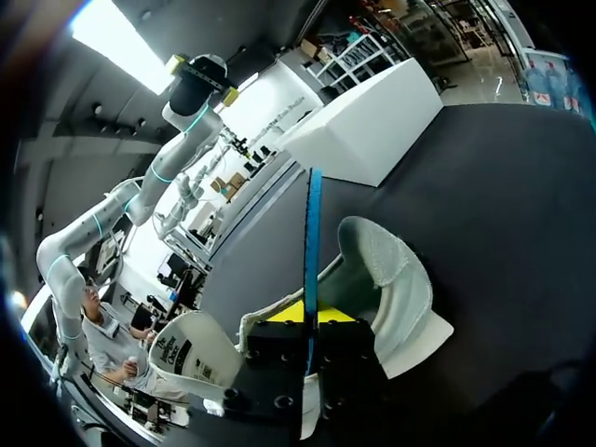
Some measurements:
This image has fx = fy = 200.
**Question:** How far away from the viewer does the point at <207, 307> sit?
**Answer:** 57.6 centimeters.

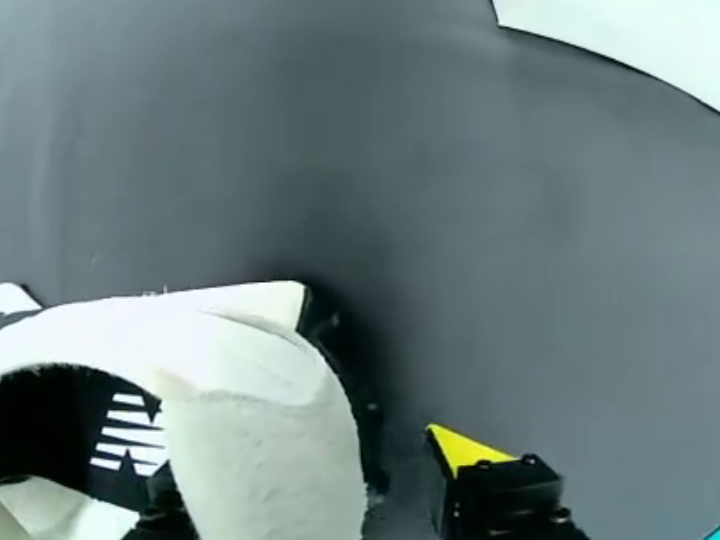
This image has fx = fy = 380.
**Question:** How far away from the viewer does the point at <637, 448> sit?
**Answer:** 15.6 centimeters.

